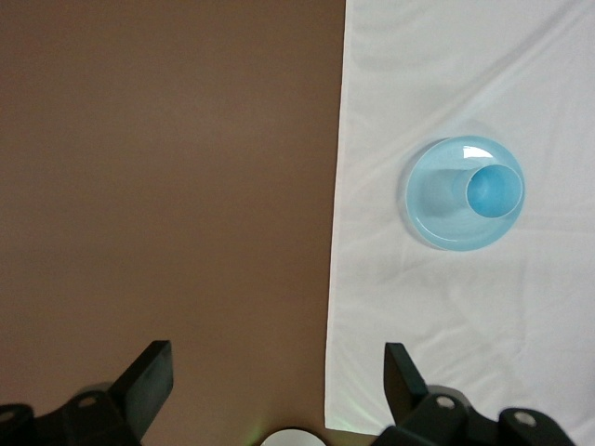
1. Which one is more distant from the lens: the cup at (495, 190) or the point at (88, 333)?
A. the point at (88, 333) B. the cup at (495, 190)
A
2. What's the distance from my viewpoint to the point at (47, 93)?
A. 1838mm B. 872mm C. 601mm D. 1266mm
C
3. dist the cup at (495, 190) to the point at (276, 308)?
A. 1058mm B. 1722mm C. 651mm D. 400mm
D
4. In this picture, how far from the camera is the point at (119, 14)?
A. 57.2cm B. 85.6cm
A
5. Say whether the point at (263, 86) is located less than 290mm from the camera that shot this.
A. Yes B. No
B
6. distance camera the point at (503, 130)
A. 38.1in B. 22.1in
B
